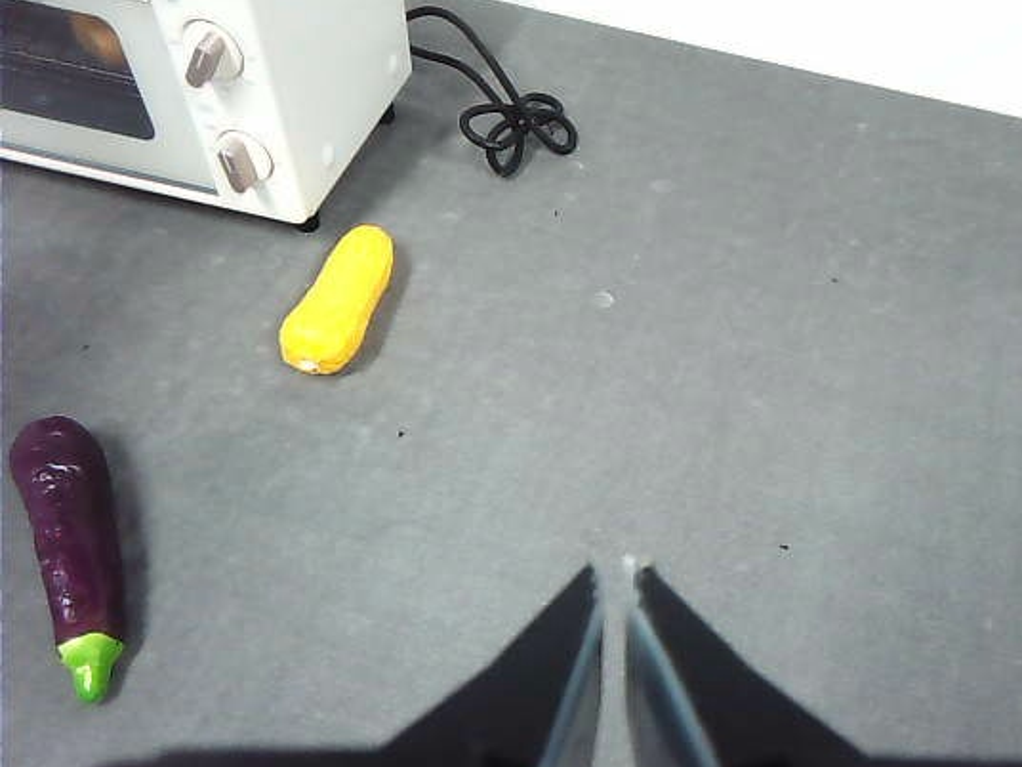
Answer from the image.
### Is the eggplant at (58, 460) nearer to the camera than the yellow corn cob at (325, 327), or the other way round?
The nearer one is the eggplant.

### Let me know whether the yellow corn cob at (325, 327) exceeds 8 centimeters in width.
no

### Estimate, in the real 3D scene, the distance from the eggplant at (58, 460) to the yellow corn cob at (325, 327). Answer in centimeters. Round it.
Approximately 16 centimeters.

